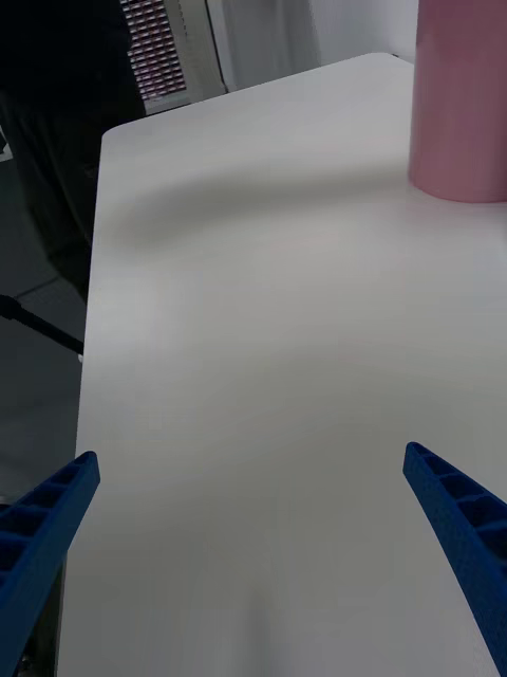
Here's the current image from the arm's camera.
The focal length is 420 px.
- Work out how far the pink bin seen at (461, 101) is from the spot at pixel (444, 644). Give it in inches. Reply in plain English.
- Somewhere around 16.3 in.
- So how far away from us is the pink bin seen at (461, 101) in this picture? Give it in inches. Reply in plain English.
- About 14.6 in.
- What depth would a depth sensor at the camera report for the spot at pixel (250, 597)? Give it in inches. Reply in plain English.
- It's 8.8 in away.
- From the spot at pixel (250, 597), how far is the spot at pixel (146, 159)? Give it in inches. Reply in plain English.
- I'd say 25.9 in.
- Tell me the distance between the camera and the spot at pixel (146, 159). Give it in inches. Reply in plain English.
- 26.8 in or so.
- For the spot at pixel (235, 531) and the spot at pixel (444, 644), whose distance to the camera is larger? Reply in plain English.
- The spot at pixel (235, 531) is further.
